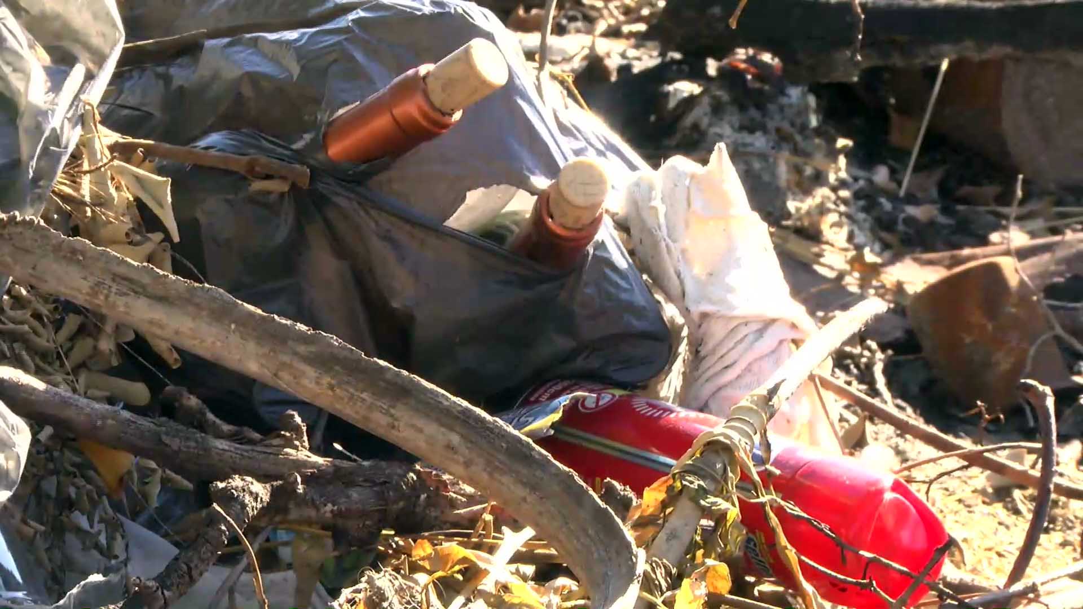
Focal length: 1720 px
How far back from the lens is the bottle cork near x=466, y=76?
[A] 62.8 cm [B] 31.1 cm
A
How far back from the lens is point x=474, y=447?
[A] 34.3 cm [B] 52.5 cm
B
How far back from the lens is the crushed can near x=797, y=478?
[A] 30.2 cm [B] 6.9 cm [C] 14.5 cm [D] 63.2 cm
D
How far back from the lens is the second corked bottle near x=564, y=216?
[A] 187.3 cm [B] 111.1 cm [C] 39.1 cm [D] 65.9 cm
D
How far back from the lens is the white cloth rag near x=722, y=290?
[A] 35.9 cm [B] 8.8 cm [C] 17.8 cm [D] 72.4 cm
D
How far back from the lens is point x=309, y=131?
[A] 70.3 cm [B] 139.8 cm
A
